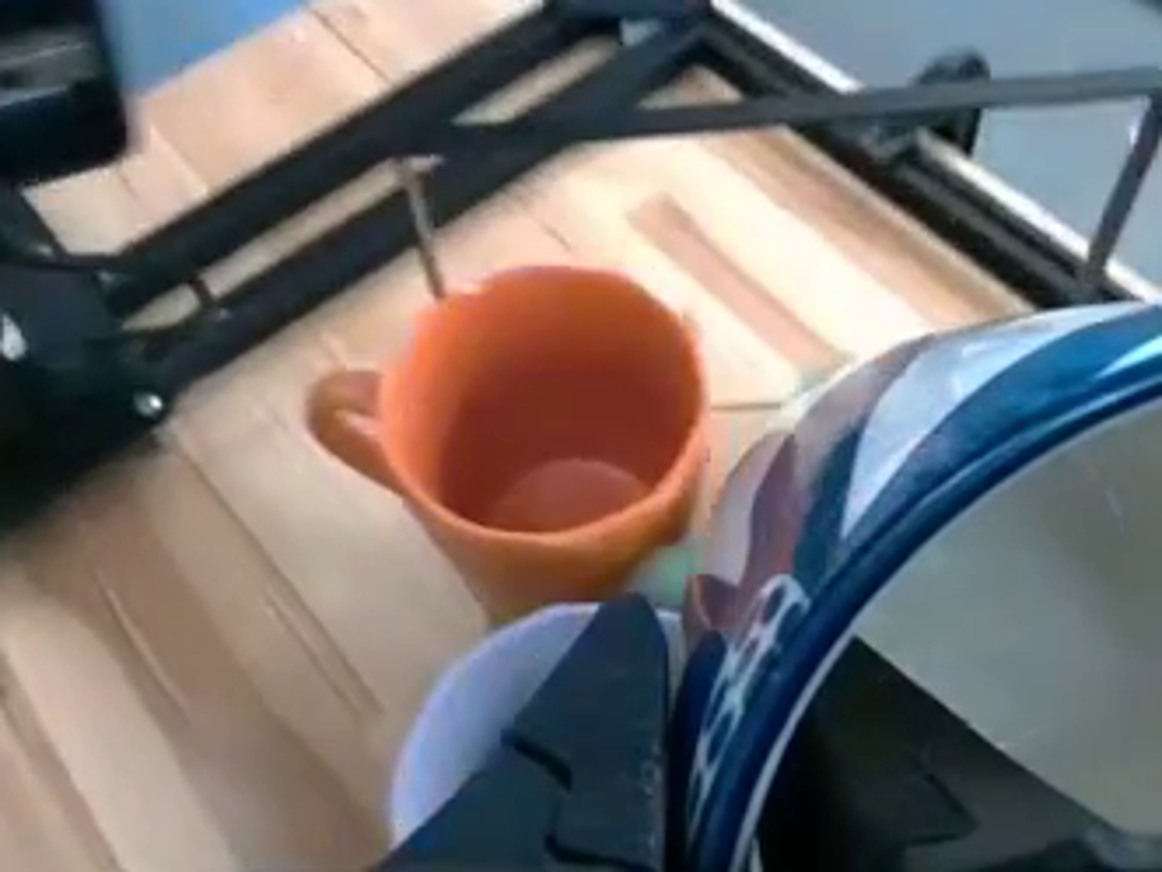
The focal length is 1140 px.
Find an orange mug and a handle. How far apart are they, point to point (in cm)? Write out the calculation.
Orange mug: at (526, 428), depth ≈ 36.1 cm
Handle: at (341, 397), depth ≈ 32.0 cm
Difference in the image plane ≈ 5.1 cm
Depth difference = 36.1 − 32.0 = 4.1 cm
Straight-line distance = √(difference in the image plane² + depth difference²) = √(5.1² + 4.1²) = 6.5 cm
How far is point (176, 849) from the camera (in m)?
0.382
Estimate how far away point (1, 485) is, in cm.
44.1
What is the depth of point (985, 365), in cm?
8.6
